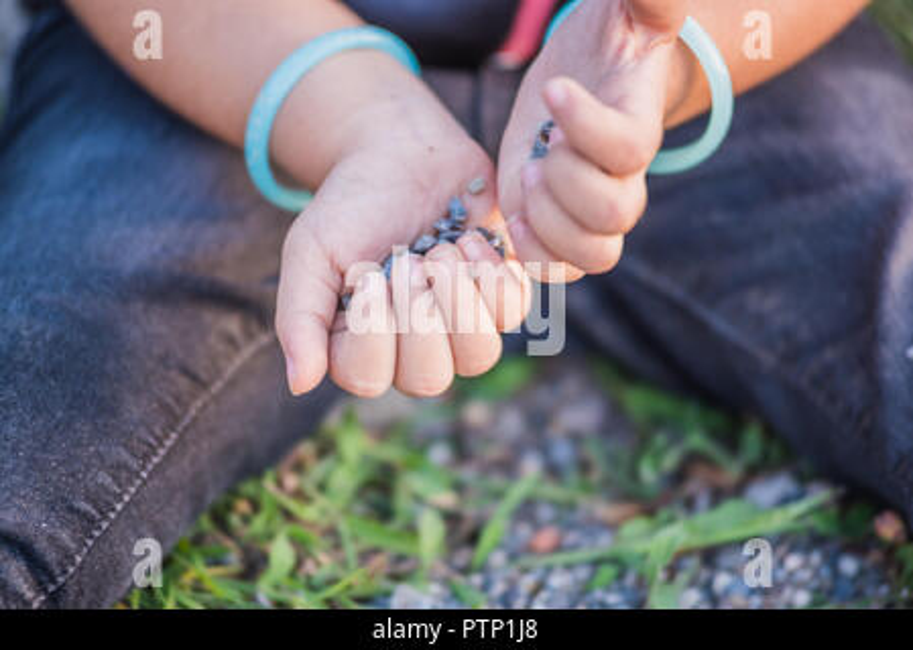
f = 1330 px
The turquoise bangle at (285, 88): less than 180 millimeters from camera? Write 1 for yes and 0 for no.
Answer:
0
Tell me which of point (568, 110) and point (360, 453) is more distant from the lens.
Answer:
point (360, 453)
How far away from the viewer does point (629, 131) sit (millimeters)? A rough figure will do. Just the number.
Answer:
306
